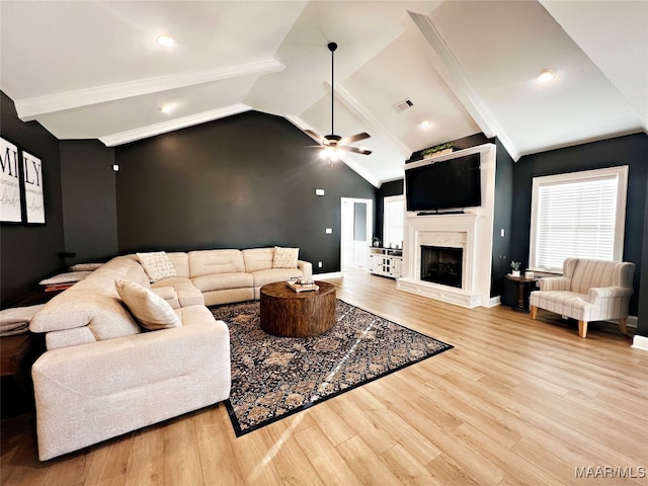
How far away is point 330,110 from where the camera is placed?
5.36m

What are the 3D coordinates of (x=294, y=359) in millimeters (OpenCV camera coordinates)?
(-298, 1166, 2697)

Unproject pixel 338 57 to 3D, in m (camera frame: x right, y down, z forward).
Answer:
(0.21, -2.62, 3.81)

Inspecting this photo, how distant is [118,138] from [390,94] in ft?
14.5

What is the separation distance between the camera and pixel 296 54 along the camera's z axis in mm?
3514

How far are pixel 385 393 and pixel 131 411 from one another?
178 cm

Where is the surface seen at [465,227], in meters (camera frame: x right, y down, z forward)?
(2.46, -0.27, 4.70)

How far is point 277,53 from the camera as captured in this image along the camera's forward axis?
3.40 meters

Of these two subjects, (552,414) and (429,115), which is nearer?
(552,414)

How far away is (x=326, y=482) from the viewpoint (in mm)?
1432

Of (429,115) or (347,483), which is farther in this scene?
(429,115)

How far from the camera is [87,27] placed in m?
2.00

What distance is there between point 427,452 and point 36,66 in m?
4.01

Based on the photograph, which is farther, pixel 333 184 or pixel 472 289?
pixel 333 184

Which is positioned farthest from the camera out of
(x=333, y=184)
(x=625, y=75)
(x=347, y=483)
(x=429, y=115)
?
(x=333, y=184)

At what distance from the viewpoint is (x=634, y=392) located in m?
2.21

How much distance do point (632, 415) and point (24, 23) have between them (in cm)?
499

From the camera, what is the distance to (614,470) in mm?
1511

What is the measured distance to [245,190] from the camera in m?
5.67

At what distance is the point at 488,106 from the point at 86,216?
6224mm

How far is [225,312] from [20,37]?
3.41m

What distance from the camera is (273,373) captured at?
2467 millimetres

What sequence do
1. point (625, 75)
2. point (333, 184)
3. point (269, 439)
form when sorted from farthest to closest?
point (333, 184), point (625, 75), point (269, 439)
